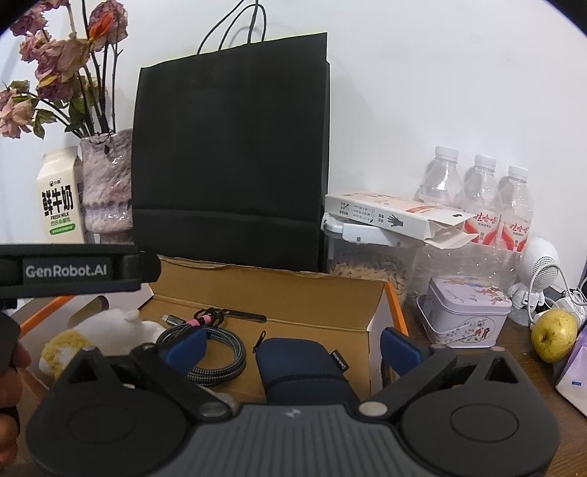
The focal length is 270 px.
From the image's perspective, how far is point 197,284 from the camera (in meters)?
0.327

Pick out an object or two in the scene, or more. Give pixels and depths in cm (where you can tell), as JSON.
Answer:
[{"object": "yellow-green fruit", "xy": [554, 334]}, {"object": "coiled braided cable", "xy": [217, 352]}, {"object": "navy pouch", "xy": [305, 367], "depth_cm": 20.1}, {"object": "white plush toy", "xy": [106, 327], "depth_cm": 20.1}, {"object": "grain container", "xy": [371, 264], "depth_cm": 29.7}, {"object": "tin", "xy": [466, 315], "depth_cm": 25.9}]

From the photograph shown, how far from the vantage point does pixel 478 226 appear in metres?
0.301

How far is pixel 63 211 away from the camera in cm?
30.1

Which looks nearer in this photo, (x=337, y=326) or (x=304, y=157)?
(x=304, y=157)

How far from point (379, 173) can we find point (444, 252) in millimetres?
142

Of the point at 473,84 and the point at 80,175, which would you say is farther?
the point at 80,175

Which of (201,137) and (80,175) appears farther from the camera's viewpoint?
(80,175)

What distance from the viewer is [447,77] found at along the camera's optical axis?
10.74 inches

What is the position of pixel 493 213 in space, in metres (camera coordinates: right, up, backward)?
(0.269, 0.069, -0.293)

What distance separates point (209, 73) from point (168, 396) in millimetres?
313

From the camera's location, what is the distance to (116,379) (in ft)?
0.198

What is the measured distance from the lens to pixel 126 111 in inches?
14.74

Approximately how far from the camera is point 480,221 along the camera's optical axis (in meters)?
0.298

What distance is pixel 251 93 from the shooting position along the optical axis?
0.238 m

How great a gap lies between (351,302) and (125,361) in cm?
25.2

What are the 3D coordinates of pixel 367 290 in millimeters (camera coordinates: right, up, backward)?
(78, -27, -286)

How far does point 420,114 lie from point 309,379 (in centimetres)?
35.6
